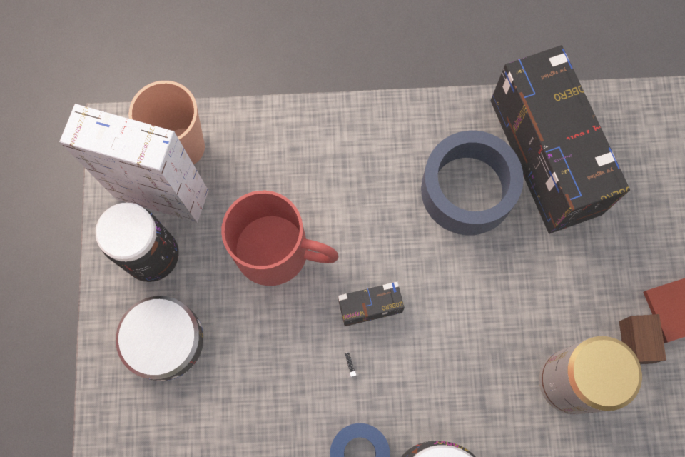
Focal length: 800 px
Q1. Which of the box at (135,162) and the point at (209,77) is the camera farther from? Tell me briefly.
A1. That's the point at (209,77).

Q2. How far is the can at (159,338) from me, looking through this camera? Round it. Tell me briefly.
A2. 0.81 m, roughly.

Q3. From this vantage point, how far off is the block at (643,338)? Round it. Tell me briefly.
A3. Depth: 0.80 m.

Q4. Which is the more faraway one, the point at (579,125) or the point at (603,73)? Tell me briefly.
A4. Probably the point at (603,73).

Q5. Can you estimate how far the can at (159,338) is from the block at (643,338)? Round it. Tell me briefly.
A5. Around 0.49 m.

Q6. Estimate the distance between the camera and the point at (449,76). Round it. Tell me briefly.
A6. The point at (449,76) sits about 1.69 m away.

